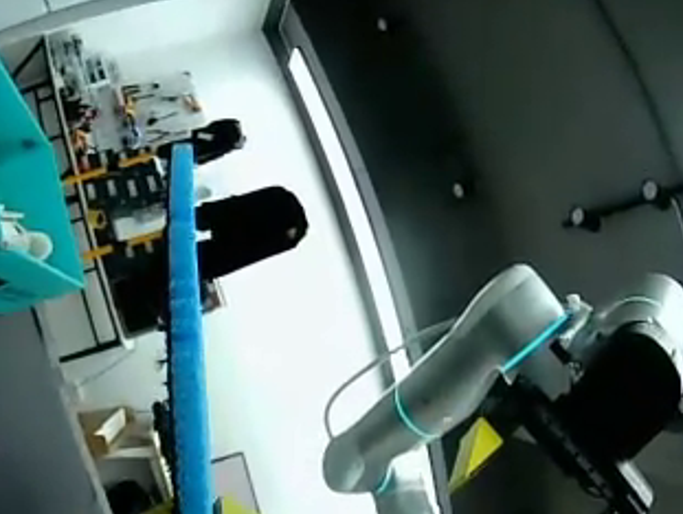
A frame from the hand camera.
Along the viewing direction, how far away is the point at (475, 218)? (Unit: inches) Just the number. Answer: 130
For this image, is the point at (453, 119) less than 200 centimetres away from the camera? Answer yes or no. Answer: No
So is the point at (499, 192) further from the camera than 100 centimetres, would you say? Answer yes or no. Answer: Yes
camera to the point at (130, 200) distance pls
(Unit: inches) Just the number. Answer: 107
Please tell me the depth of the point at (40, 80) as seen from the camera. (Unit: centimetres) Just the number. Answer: 303
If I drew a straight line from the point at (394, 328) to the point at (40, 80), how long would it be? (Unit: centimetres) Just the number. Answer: 340
